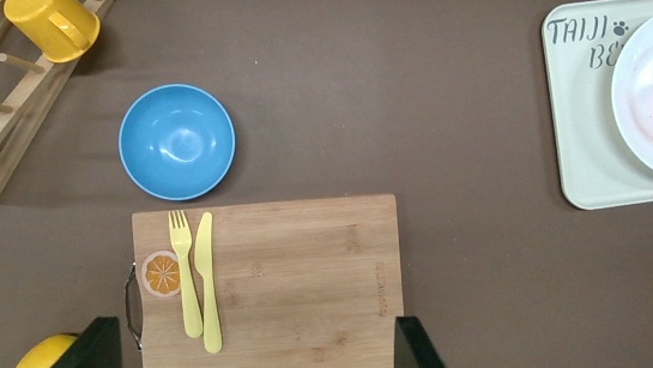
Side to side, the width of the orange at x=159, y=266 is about 0.05 meters.
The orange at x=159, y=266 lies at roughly 0.58 meters from the camera.
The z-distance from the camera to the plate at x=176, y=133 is 0.58 meters.
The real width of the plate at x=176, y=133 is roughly 0.14 meters.
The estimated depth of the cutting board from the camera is 0.58 meters.
